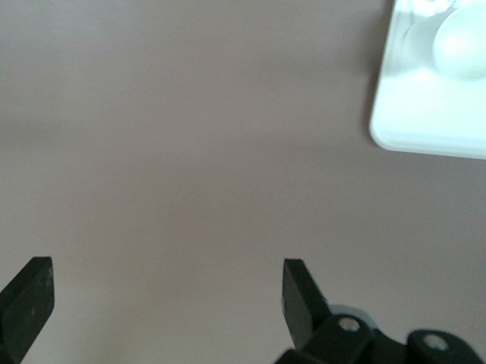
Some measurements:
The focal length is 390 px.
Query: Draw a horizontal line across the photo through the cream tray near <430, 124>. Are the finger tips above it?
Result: No.
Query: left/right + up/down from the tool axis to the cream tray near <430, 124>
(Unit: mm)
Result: 297mm right and 45mm up, roughly.
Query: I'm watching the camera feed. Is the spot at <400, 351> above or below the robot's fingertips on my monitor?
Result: The spot at <400, 351> appears below the robot's fingertips in the picture.
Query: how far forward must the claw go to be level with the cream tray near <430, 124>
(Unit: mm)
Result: That'd be 309mm.
